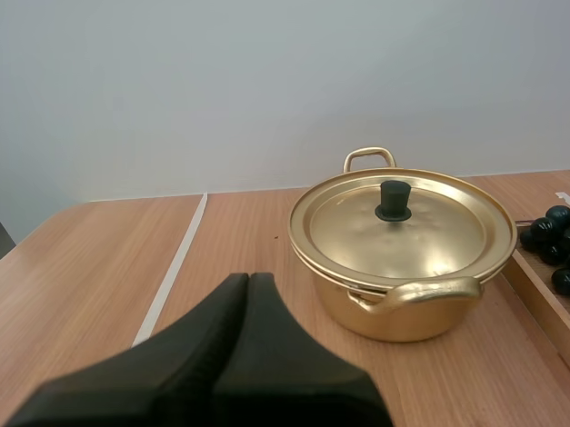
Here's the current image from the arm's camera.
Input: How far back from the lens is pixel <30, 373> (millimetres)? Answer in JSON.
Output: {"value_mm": 273}
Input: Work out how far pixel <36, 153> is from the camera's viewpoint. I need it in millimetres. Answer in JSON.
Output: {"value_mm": 483}
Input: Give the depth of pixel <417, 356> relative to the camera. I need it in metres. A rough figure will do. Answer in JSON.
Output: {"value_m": 0.25}
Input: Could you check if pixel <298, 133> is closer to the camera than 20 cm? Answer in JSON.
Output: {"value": false}
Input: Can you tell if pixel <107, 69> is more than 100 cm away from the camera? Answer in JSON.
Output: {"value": false}
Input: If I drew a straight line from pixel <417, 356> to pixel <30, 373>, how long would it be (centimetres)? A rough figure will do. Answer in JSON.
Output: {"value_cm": 29}
